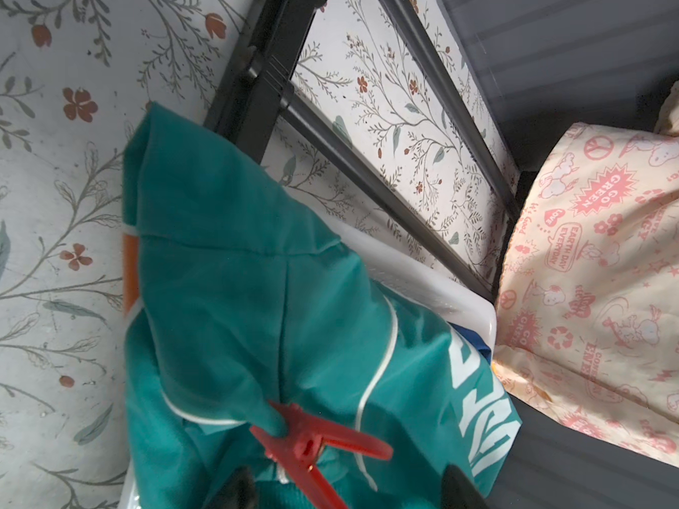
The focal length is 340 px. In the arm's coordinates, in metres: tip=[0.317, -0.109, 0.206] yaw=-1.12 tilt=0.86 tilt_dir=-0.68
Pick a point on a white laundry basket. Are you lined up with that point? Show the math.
White laundry basket: at (396, 270)
Spot straight below the gripper: (137, 343)
Offset right in the image ≈ 0.140 m
Offset up in the image ≈ 0.041 m
Image right, in the arm's axes = (cos(yaw), sin(yaw)) = (cos(-1.12), sin(-1.12)) = (0.436, -0.900)
Image up, in the arm's axes = (-sin(yaw), cos(yaw)) = (0.900, 0.436)
Move = offset right × image right + offset up × image up = 0.140 × (0.436, -0.900) + 0.041 × (0.900, 0.436) = (0.098, -0.108) m
Target = tip + move = (0.317, -0.109) + (0.098, -0.108) = (0.415, -0.217) m
Distance to move = √(0.098² + (-0.108)²) = 0.146 m
Lined up (within 0.02 m)? 0.146 ≥ 0.02, so no
